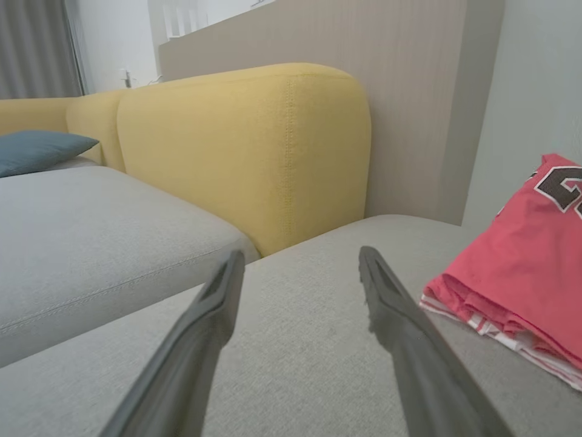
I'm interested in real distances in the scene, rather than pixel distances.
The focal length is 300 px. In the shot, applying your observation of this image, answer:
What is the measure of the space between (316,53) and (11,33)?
3200 millimetres

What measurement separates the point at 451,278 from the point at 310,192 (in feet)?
1.245

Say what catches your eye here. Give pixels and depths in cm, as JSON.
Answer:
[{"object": "blue pillow", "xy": [11, 152], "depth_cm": 120.0}, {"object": "garment", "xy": [554, 303], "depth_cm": 24.7}]

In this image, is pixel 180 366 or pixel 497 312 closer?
pixel 180 366

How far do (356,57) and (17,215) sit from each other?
2.941 feet

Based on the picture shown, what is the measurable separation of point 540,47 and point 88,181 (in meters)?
1.338

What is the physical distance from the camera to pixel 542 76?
2.197 ft

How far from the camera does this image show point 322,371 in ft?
0.780

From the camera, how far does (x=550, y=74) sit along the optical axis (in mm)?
659

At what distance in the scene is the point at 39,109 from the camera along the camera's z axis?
6.873 feet

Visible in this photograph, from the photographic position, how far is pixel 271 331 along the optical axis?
286 millimetres

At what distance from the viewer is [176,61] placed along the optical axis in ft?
4.690

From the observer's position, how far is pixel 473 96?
2.254 ft

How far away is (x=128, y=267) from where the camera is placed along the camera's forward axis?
491 mm

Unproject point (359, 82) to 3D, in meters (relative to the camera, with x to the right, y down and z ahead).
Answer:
(0.160, -0.317, 0.697)

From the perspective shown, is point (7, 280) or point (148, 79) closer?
point (7, 280)

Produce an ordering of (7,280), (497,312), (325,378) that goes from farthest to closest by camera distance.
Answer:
(7,280)
(497,312)
(325,378)

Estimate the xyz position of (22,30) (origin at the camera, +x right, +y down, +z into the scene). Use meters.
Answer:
(-2.338, -1.646, 2.555)
